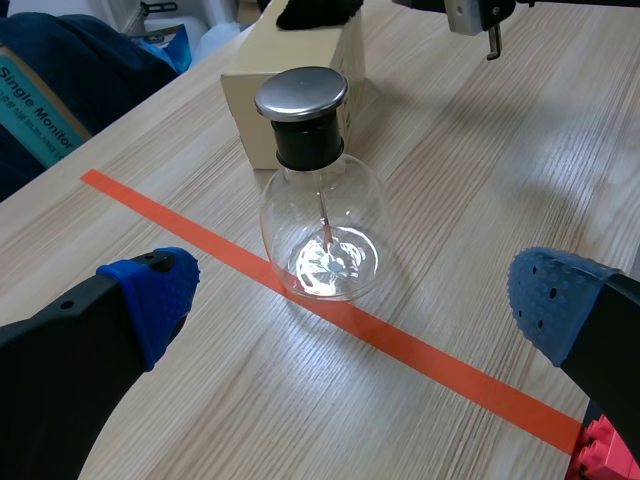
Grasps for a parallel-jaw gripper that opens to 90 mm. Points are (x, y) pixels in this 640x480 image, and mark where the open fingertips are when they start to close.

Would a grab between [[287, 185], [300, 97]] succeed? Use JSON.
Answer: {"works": true}

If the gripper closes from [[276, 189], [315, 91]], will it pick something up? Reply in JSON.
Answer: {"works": true}

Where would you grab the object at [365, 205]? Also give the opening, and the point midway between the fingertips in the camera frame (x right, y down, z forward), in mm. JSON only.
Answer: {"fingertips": [[264, 164], [352, 108]], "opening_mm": 64, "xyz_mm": [-7, -64, 224]}

